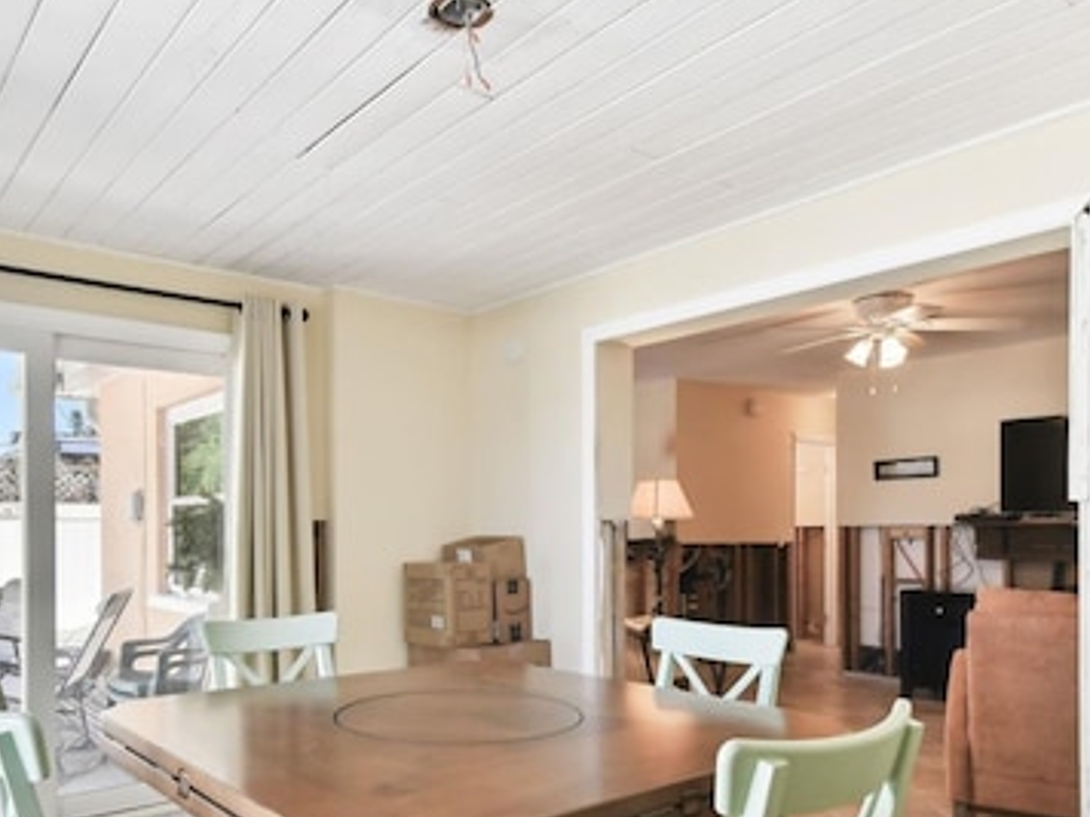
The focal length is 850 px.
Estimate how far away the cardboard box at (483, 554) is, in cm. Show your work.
Edges: (440, 555), (526, 555)
True size ≈ 42.1 cm
Size in the image = 526 − 440 = 86 px
Distance = focal length × true size ÷ size in the image = 850 × 42.1 ÷ 86 = 416.1 cm
